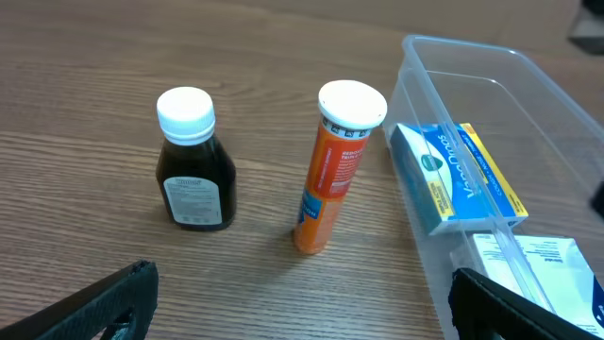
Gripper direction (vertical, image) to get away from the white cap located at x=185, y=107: down.
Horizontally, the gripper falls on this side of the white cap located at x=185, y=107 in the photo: right
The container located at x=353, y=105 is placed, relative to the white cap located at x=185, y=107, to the right in this shot.
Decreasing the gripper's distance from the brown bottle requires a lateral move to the left.
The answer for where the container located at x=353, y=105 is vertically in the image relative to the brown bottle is up.
